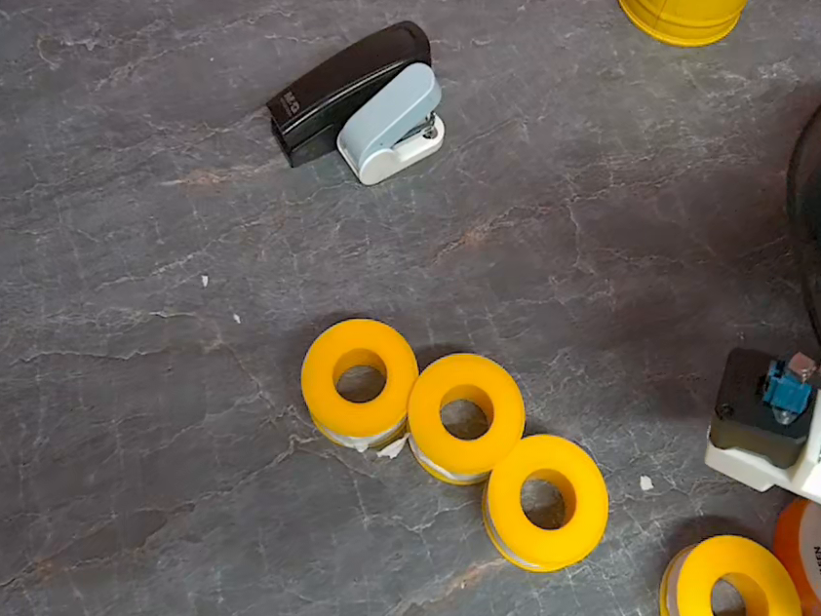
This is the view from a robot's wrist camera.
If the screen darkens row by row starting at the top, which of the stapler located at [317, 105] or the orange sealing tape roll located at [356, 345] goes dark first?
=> the stapler
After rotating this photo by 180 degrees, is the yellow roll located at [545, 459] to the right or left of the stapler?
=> left
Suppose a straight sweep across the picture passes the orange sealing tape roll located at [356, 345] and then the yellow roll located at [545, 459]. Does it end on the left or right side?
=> right
